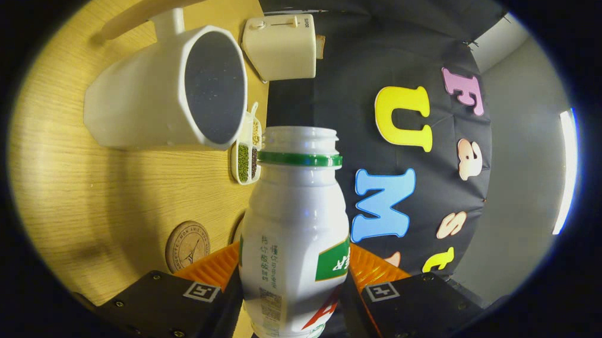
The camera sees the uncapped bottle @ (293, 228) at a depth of 8 cm.
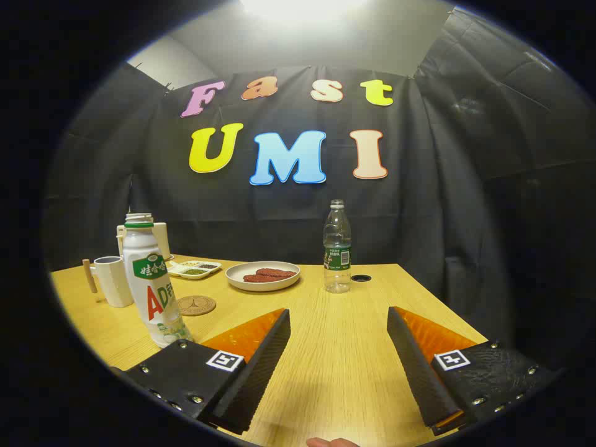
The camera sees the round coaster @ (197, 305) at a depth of 35 cm.
